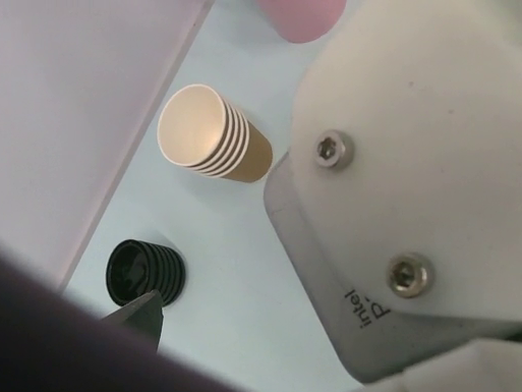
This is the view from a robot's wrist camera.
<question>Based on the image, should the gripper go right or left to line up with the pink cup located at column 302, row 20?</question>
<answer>Right</answer>
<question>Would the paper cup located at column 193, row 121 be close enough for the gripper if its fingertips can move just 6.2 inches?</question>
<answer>No</answer>
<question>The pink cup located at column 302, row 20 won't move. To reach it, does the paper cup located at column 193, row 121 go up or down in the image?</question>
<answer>Up</answer>
